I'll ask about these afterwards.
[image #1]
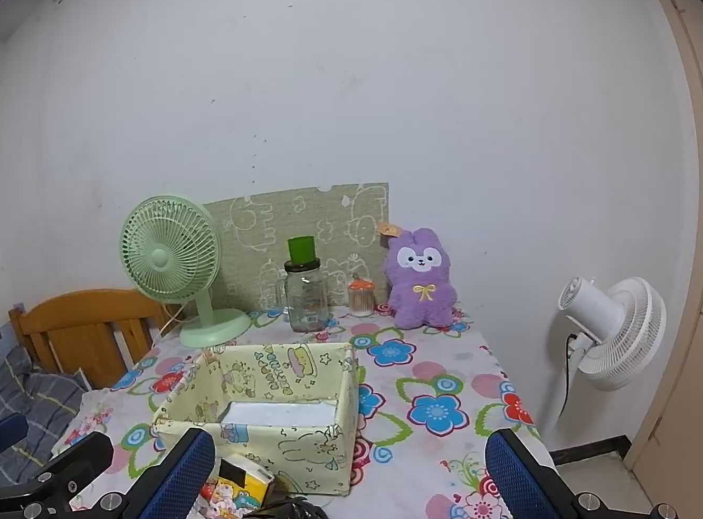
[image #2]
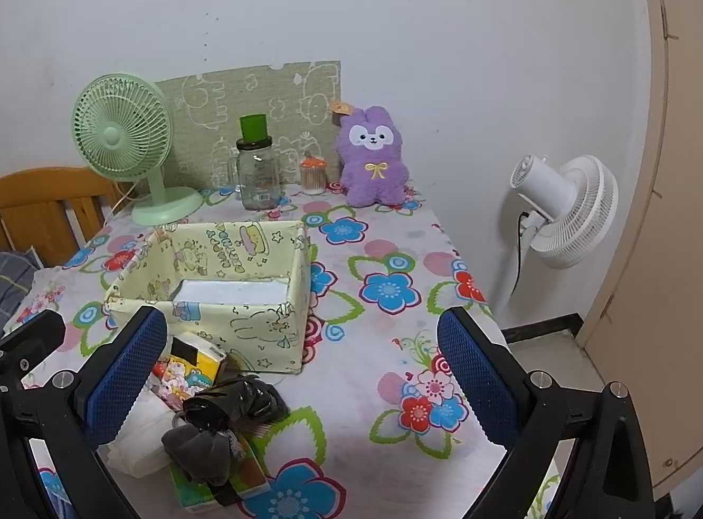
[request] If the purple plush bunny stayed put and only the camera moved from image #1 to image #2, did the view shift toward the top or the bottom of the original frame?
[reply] the bottom
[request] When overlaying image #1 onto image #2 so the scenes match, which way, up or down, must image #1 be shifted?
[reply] up
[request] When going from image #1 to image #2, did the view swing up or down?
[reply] down
